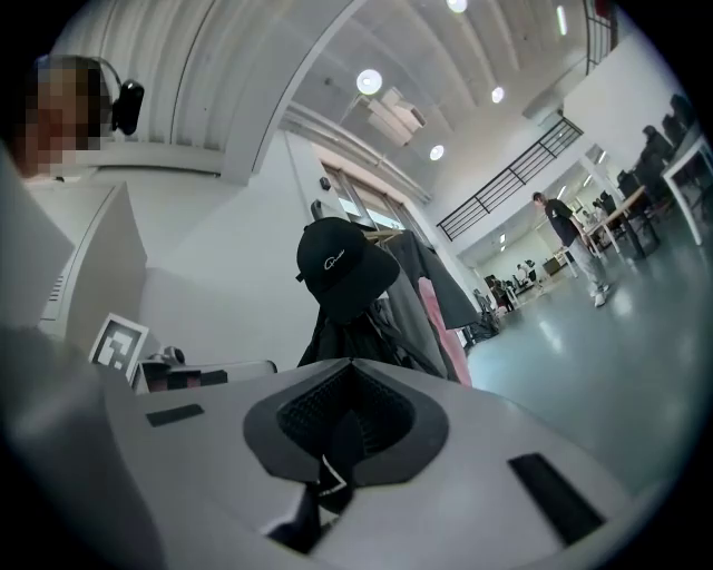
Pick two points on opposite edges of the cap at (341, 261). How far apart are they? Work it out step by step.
True size ≈ 15.1 cm
Opposite edges: (310, 291), (367, 239)
Apparent size = √((367 - 310)² + (291 - 239)²) = 77 px
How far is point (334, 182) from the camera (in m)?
3.101
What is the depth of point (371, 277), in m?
0.278
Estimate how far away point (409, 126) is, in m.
3.370
